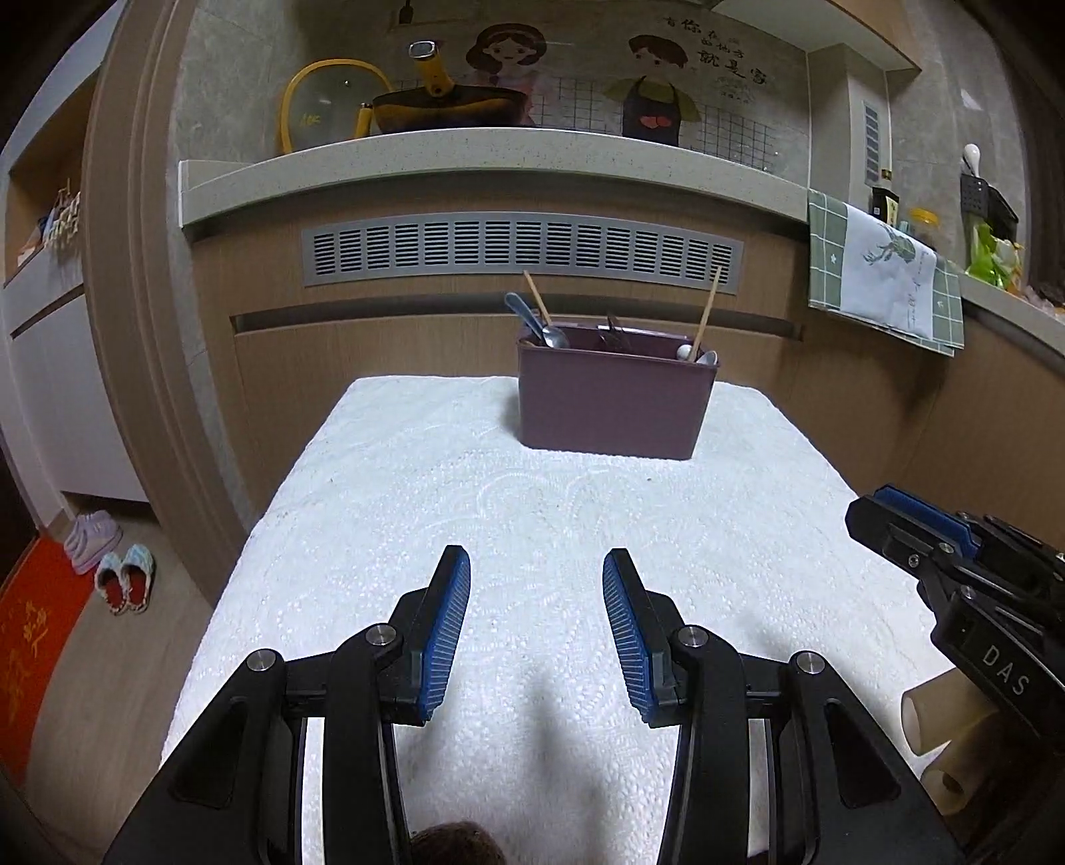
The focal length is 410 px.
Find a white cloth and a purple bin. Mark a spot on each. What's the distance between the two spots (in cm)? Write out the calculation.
White cloth: pixel (413, 480), depth ≈ 35.2 cm
Purple bin: pixel (616, 412), depth ≈ 37.6 cm
Offset in the image plane ≈ 19.3 cm
Depth offset = 37.6 − 35.2 = 2.4 cm
Total distance = √(offset in the image plane² + depth offset²) = √(19.3² + 2.4²) = 19.4 cm
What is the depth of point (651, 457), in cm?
39.9
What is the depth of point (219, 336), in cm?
47.1
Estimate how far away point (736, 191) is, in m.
0.405
